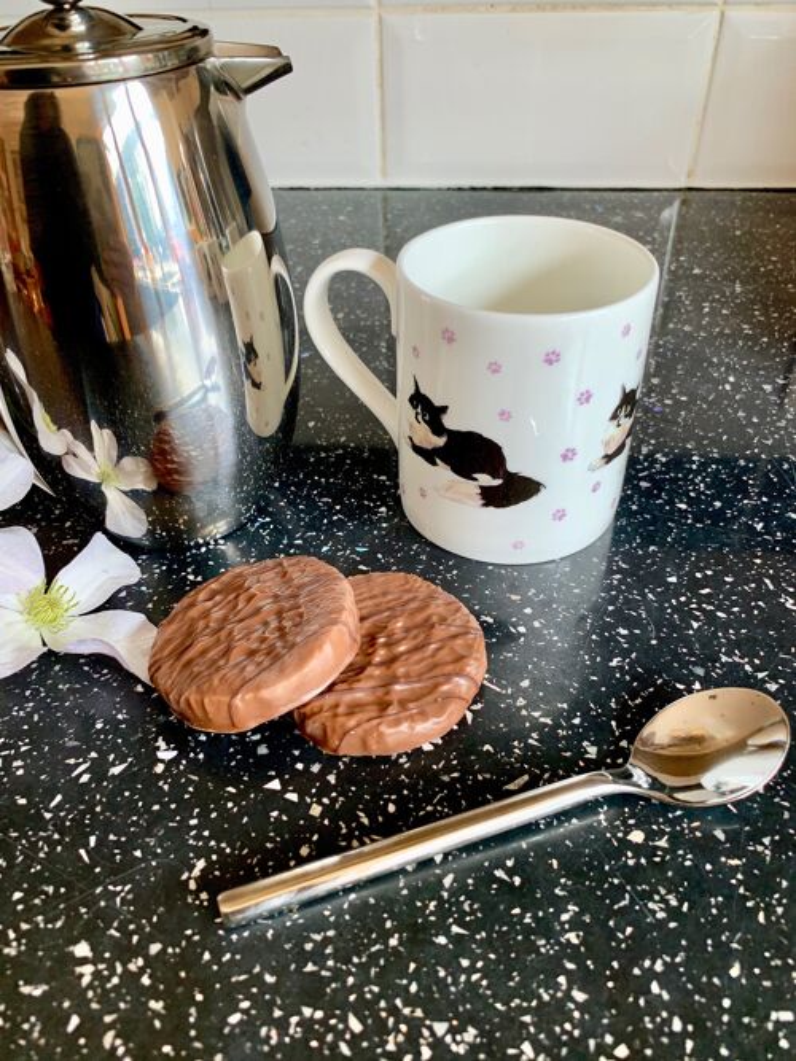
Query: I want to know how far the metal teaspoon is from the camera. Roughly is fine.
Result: The depth is 32 centimetres.
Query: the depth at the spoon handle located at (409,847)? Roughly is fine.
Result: About 31 centimetres from the camera.
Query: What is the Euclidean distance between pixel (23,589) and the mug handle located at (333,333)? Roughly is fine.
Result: It comes to 12 centimetres.
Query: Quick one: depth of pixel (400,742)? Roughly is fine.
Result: It's 33 centimetres away.
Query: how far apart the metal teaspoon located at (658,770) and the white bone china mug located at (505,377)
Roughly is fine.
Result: Looks like 11 centimetres.
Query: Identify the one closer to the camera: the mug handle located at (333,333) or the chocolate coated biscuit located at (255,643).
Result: It's the chocolate coated biscuit.
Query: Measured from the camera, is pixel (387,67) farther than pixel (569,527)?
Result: yes
